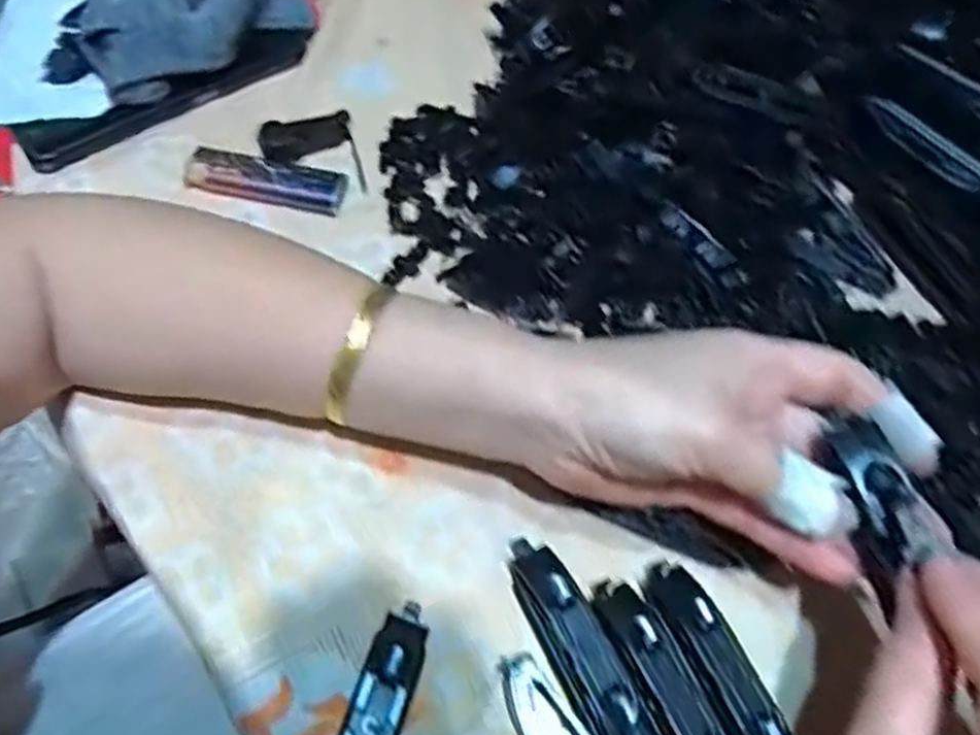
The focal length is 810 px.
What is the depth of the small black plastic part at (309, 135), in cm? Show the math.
Opposite edges: (257, 146), (351, 132)
Actual size ≈ 4.9 cm
Size in the image = √((351 − 257)² + (146 − 132)²) = 95 px
Depth = focal length × actual size ÷ size in the image = 810 × 4.9 ÷ 95 = 41.8 cm
